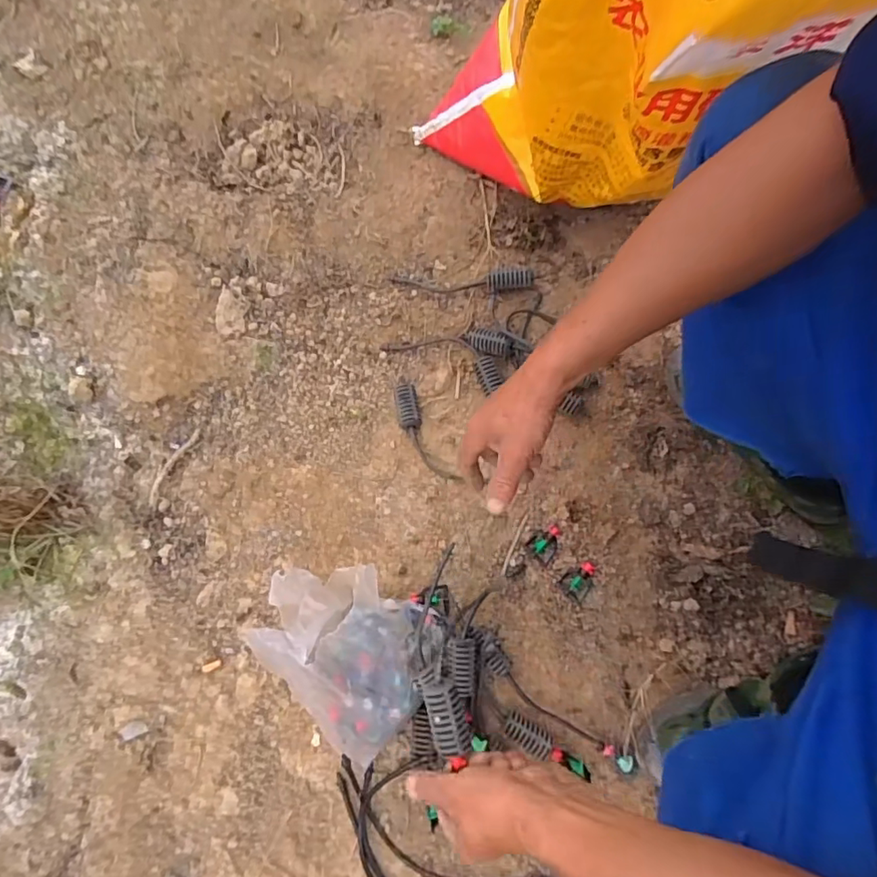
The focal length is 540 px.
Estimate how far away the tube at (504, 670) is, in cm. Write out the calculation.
Opposite edges: (468, 632), (632, 773)
True span ≈ 24.5 cm
Apparent span = √((632 − 468)² + (773 − 632)²) = 216 px
Depth = focal length × true span / apparent span = 540 × 24.5 / 216 = 61.2 cm
